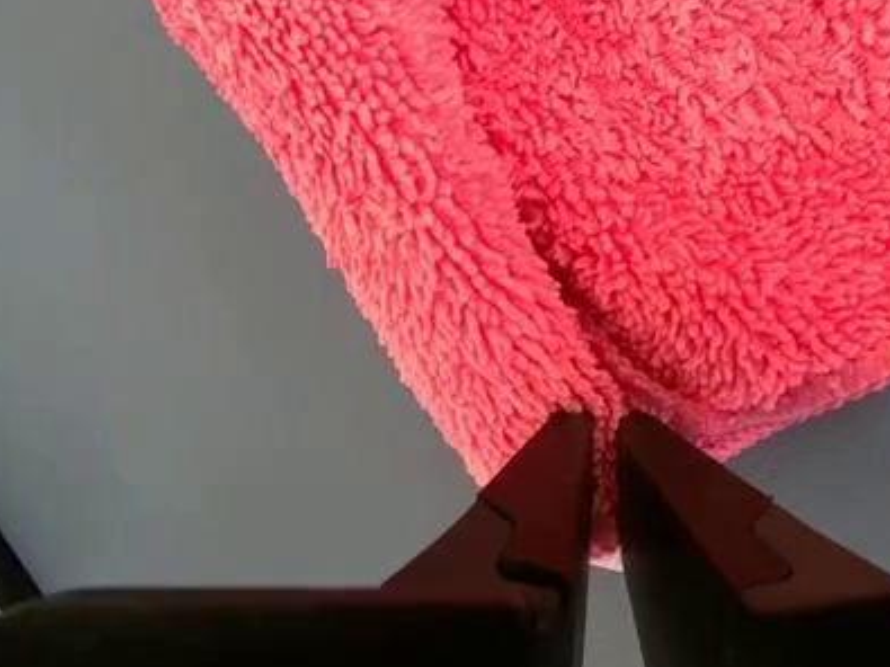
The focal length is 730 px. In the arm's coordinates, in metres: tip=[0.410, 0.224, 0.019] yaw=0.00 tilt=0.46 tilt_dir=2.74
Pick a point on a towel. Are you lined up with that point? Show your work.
Towel: at (697, 152)
Going straight down, the gripper lands at: (617, 420)
Offset right in the image: about 0.011 m
Offset up in the image: about 0.043 m
Image right, in the arm's axes = (cos(yaw), sin(yaw)) = (cos(0.00), sin(0.00)) = (1.000, 0.000)
Image up, in the arm's axes = (-sin(yaw), cos(yaw)) = (0.000, 1.000)
Move = offset right * image right + offset up * image up = 0.011 * (1.000, 0.000) + 0.043 * (0.000, 1.000) = (0.011, 0.043) m
Goal = tip + move = (0.410, 0.224) + (0.011, 0.043) = (0.421, 0.267) m
Distance to move = sqrt(0.011^2 + 0.043^2) = 0.044 m
Lined up (within 0.02 m)? 0.044 >= 0.02, so no
